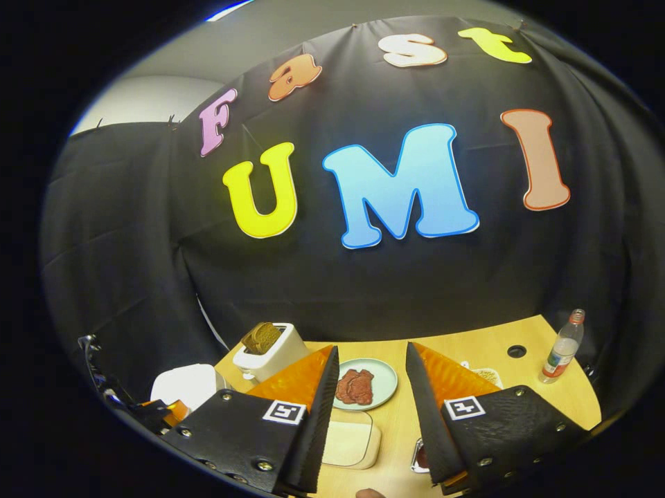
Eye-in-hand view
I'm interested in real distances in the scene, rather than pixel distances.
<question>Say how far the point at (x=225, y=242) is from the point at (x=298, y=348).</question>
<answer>0.479 m</answer>
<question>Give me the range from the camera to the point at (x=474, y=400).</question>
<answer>0.054 m</answer>
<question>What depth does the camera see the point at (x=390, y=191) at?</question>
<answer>0.482 m</answer>
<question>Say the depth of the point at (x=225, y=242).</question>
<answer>0.737 m</answer>
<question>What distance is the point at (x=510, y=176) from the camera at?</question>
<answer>0.350 m</answer>
